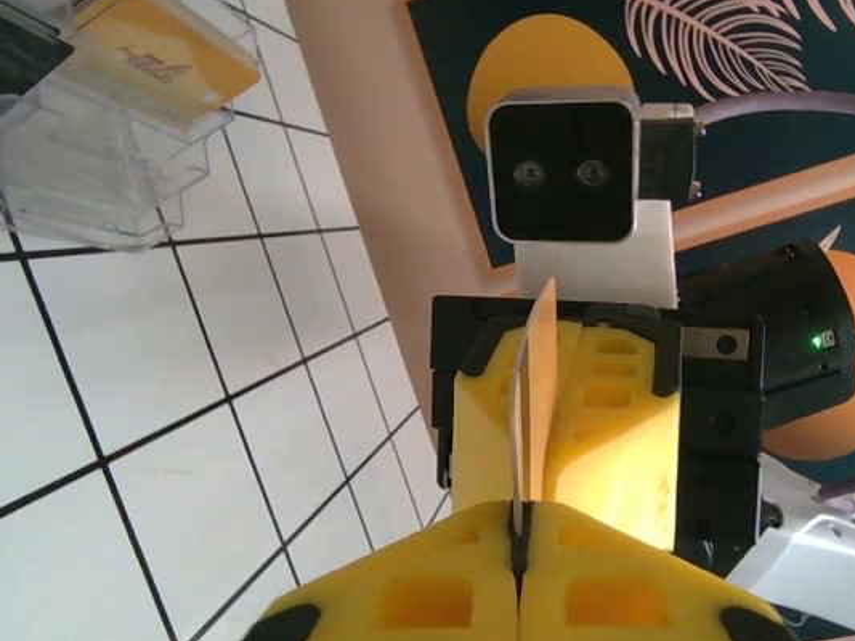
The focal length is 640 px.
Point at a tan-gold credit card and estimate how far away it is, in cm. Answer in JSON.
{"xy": [148, 44], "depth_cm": 27.7}
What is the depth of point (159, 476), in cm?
31.9
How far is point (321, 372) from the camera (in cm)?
50.5
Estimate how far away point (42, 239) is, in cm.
29.3
